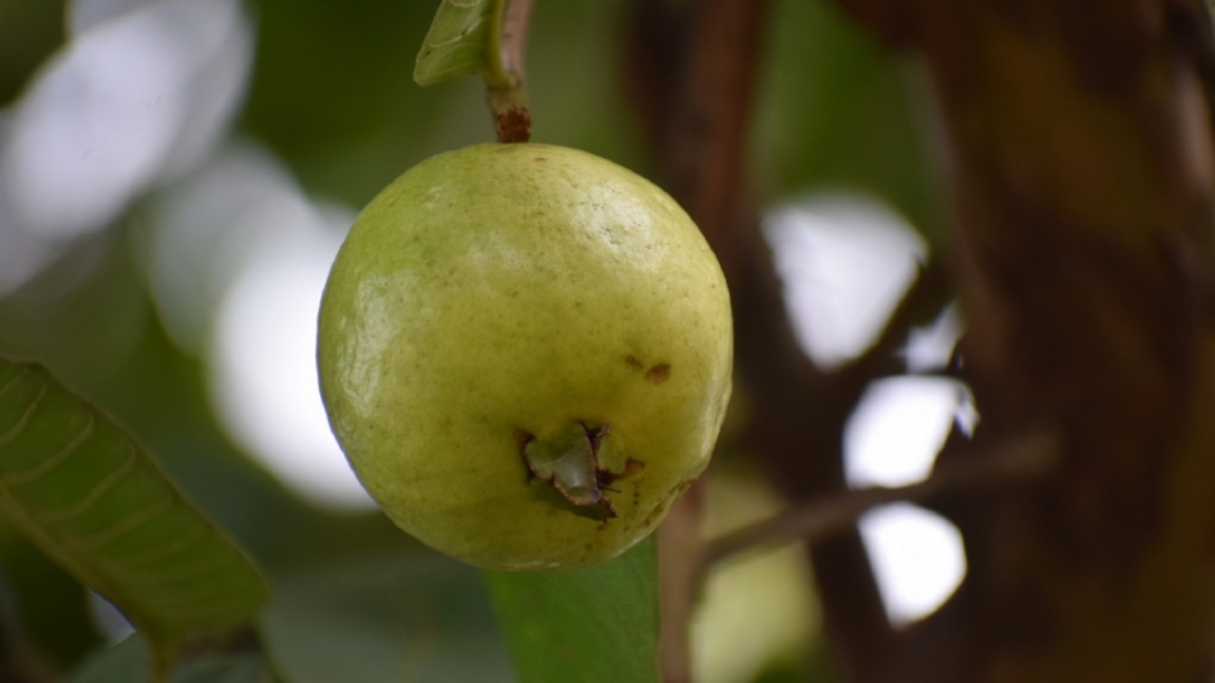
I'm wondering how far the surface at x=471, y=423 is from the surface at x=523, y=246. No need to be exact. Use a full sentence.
The Euclidean distance from the surface at x=523, y=246 to the surface at x=471, y=423 measures 0.03 metres.
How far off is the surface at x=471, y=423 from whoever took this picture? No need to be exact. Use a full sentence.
The picture puts the surface at x=471, y=423 at a depth of 0.27 metres.
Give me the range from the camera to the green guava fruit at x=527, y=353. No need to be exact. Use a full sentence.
The green guava fruit at x=527, y=353 is at a depth of 0.26 metres.
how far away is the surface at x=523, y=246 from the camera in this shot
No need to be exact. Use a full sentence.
The picture puts the surface at x=523, y=246 at a depth of 0.27 metres.
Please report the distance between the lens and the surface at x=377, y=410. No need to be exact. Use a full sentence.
From where the picture was taken, the surface at x=377, y=410 is about 0.27 metres away.
